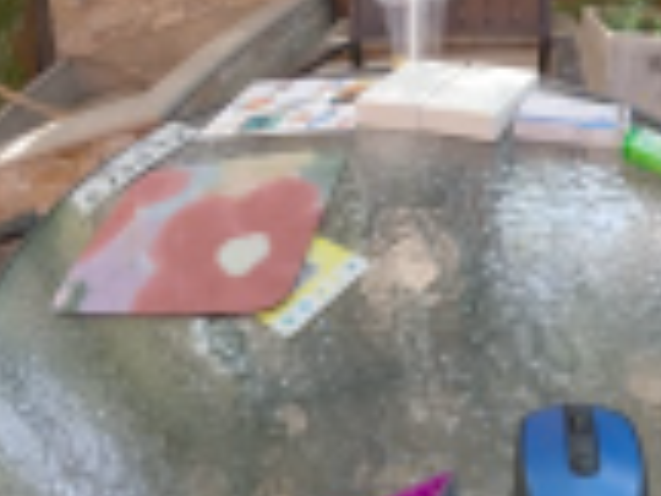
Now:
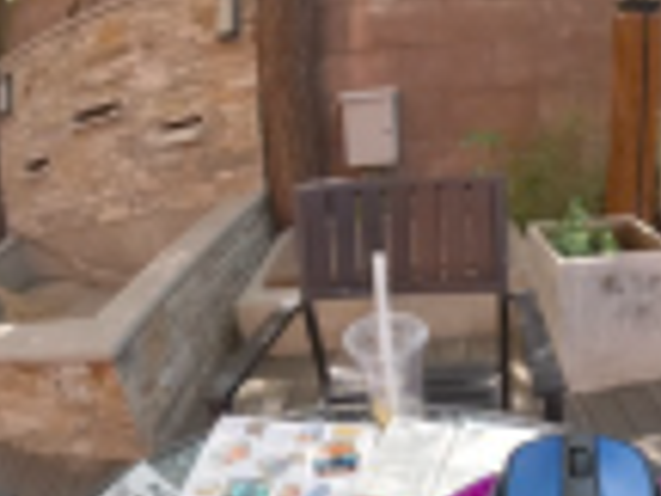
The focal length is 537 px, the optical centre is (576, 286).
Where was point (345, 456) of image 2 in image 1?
[359, 93]
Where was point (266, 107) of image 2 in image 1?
out of view
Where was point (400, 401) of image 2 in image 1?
[419, 47]
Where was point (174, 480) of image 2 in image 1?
[197, 127]
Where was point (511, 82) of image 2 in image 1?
out of view
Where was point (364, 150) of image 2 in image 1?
out of view
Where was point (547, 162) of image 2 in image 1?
out of view
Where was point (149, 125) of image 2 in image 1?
out of view
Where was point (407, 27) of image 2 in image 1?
out of view
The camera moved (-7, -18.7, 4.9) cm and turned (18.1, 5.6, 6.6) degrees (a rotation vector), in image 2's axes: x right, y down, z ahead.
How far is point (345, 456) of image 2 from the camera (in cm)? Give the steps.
In image 1: (359, 93)
Lens distortion: too large to triangulate
Estimated depth ≈ 50.7 cm
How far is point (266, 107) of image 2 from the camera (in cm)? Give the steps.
In image 1: out of view, so can't triangulate
Estimated depth ≈ 248.9 cm
